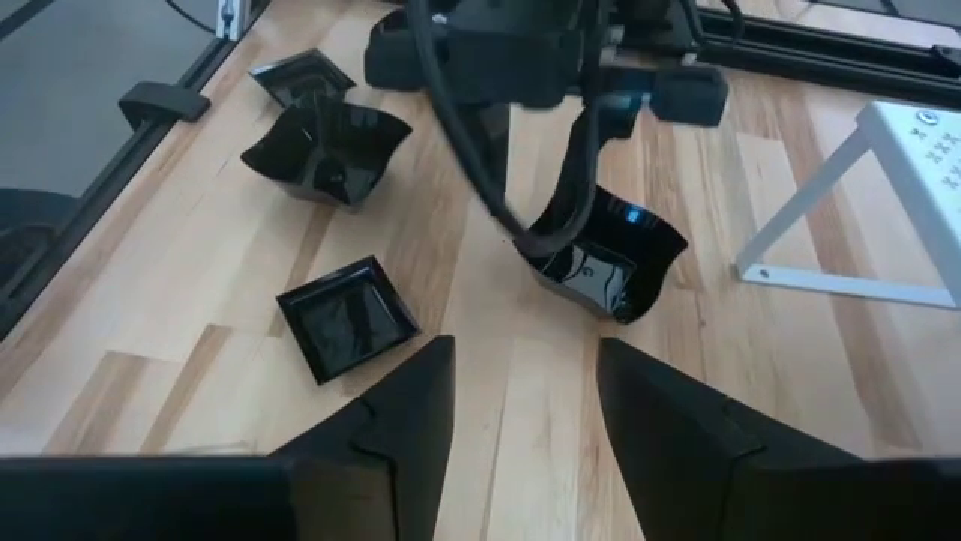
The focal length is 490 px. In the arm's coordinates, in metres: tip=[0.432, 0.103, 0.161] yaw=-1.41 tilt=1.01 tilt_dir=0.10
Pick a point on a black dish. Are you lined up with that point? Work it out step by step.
Black dish: at (328, 145)
Spot straight below the gripper: (469, 511)
Error right in the picture ≈ -0.104 m
Error up in the picture ≈ 0.226 m
Picture right, in the arm's axes = (cos(yaw), sin(yaw)) = (cos(-1.41), sin(-1.41)) = (0.160, -0.987)
Picture up, in the arm's axes = (-sin(yaw), cos(yaw)) = (0.987, 0.160)
Move = error right * picture right + error up * picture up = -0.104 * (0.160, -0.987) + 0.226 * (0.987, 0.160) = (0.206, 0.139) m
New position = tip + move = (0.432, 0.103) + (0.206, 0.139) = (0.638, 0.242) m
Length of the move = sqrt(0.206^2 + 0.139^2) = 0.249 m
Lined up (within 0.02 m)? 0.249 >= 0.02, so no
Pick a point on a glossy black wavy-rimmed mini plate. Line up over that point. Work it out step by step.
Glossy black wavy-rimmed mini plate: at (349, 317)
Spot straight below the gripper: (469, 511)
Error right in the picture ≈ -0.073 m
Error up in the picture ≈ 0.102 m
Picture right, in the arm's axes = (cos(yaw), sin(yaw)) = (cos(-1.41), sin(-1.41)) = (0.160, -0.987)
Picture up, in the arm's axes = (-sin(yaw), cos(yaw)) = (0.987, 0.160)
Move = error right * picture right + error up * picture up = -0.073 * (0.160, -0.987) + 0.102 * (0.987, 0.160) = (0.089, 0.088) m
New position = tip + move = (0.432, 0.103) + (0.089, 0.088) = (0.521, 0.191) m
Length of the move = sqrt(0.089^2 + 0.088^2) = 0.125 m
Lined up before the move (within 0.02 m)? 0.125 >= 0.02, so no
